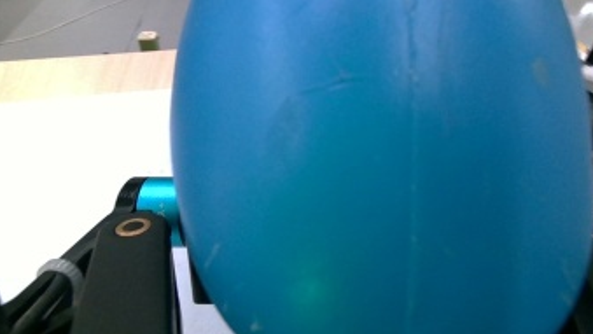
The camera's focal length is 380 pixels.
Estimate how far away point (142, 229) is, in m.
0.078
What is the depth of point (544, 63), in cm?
5.3
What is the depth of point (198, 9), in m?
0.062
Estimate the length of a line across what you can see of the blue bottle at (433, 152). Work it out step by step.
True size ≈ 6.8 cm
Edges: (174, 152), (590, 152)
Size in pixels = 590 − 174 = 416 px
